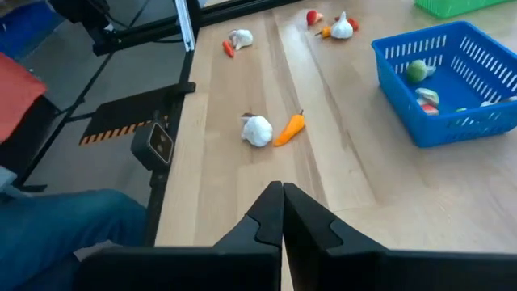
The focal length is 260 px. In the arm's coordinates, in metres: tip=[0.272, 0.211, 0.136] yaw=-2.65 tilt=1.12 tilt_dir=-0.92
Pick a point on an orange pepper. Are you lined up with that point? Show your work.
Orange pepper: at (295, 125)
Going straight down, the gripper lands at: (328, 285)
Gap right in the picture ≈ -0.008 m
Gap up in the picture ≈ 0.181 m
Picture right, in the arm's axes = (cos(yaw), sin(yaw)) = (cos(-2.65), sin(-2.65)) = (-0.882, -0.472)
Picture up, in the arm's axes = (-sin(yaw), cos(yaw)) = (0.472, -0.882)
Move = gap right × picture right + gap up × picture up = -0.008 × (-0.882, -0.472) + 0.181 × (0.472, -0.882) = (0.092, -0.156) m
Target = tip + move = (0.272, 0.211) + (0.092, -0.156) = (0.364, 0.055) m
Distance to move = √(0.092² + (-0.156)²) = 0.181 m
Lined up (within 0.02 m)? 0.181 ≥ 0.02, so no
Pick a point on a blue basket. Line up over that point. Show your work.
Blue basket: at (472, 79)
Going straight down, the gripper lands at: (328, 285)
Gap right in the picture ≈ 0.204 m
Gap up in the picture ≈ 0.206 m
Picture right, in the arm's axes = (cos(yaw), sin(yaw)) = (cos(-2.65), sin(-2.65)) = (-0.882, -0.472)
Picture up, in the arm's axes = (-sin(yaw), cos(yaw)) = (0.472, -0.882)
Move = gap right × picture right + gap up × picture up = 0.204 × (-0.882, -0.472) + 0.206 × (0.472, -0.882) = (-0.083, -0.278) m
Target = tip + move = (0.272, 0.211) + (-0.083, -0.278) = (0.189, -0.067) m
Distance to move = √((-0.083)² + (-0.278)²) = 0.290 m
Lined up before moving (within 0.02 m)? 0.290 ≥ 0.02, so no
